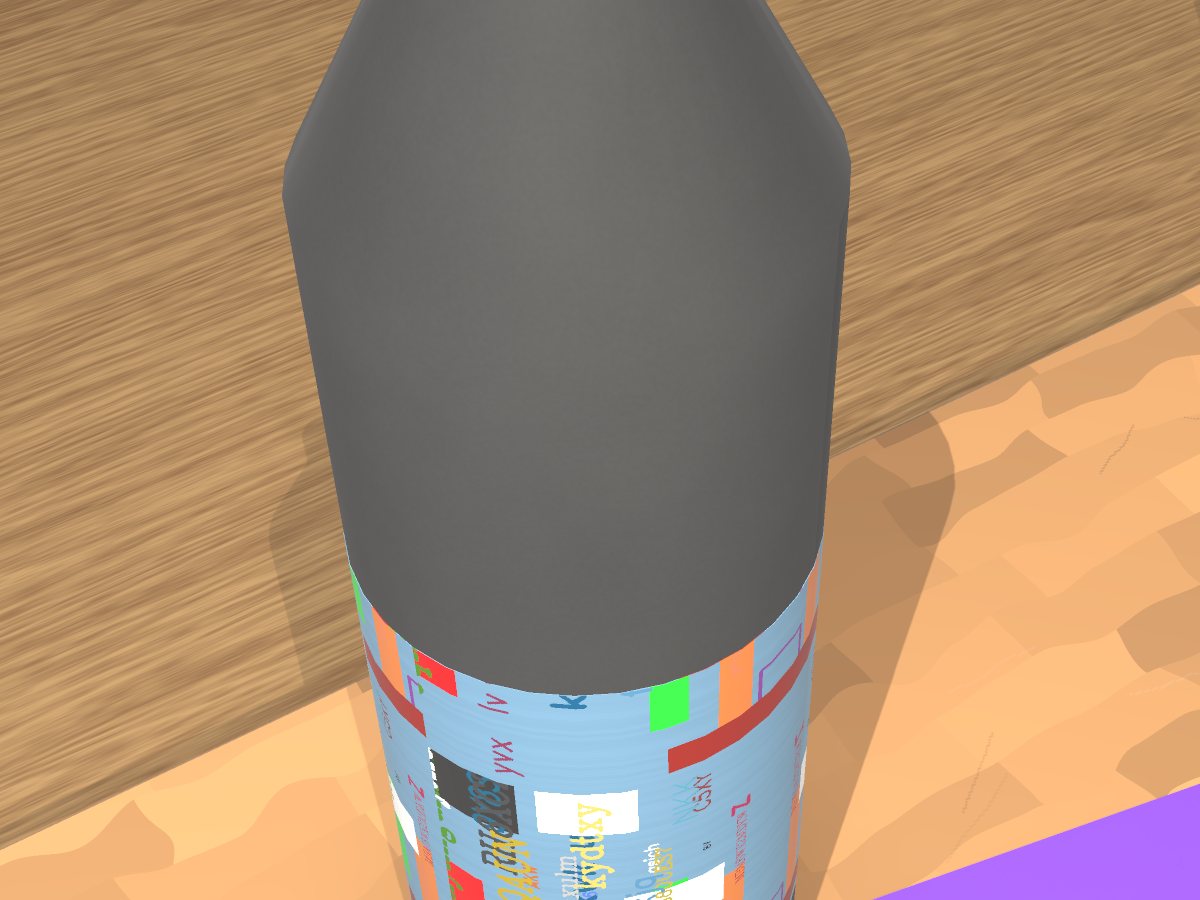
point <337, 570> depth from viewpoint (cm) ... 151.1
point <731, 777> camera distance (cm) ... 35.9
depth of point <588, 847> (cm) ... 36.0
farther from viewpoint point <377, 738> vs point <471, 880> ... point <377, 738>
